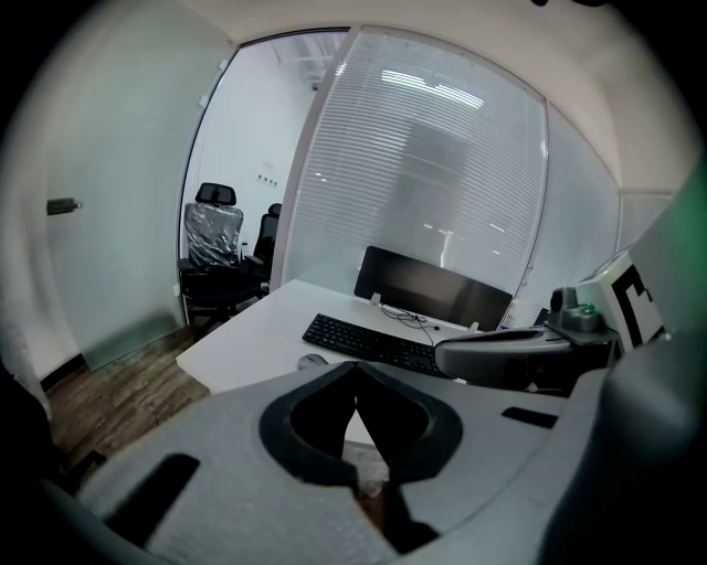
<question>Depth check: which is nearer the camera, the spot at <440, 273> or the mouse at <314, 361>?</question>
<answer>The mouse at <314, 361> is closest.</answer>
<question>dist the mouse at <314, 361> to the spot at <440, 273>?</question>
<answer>Approximately 620 mm.</answer>
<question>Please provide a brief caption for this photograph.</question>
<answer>Wrist-camera view of an office desk</answer>
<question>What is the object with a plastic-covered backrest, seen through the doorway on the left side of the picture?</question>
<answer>An office chair</answer>
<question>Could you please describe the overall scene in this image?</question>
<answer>The image is a wide-angle view of an office space, with grey gripper parts occupying the foreground. A white desk holds several pieces of computer equipment and a dark panel, and behind it stands a glass partition with blinds. To the left, an open doorway reveals seating in the adjoining area, and the floor has a wood-like appearance.</answer>
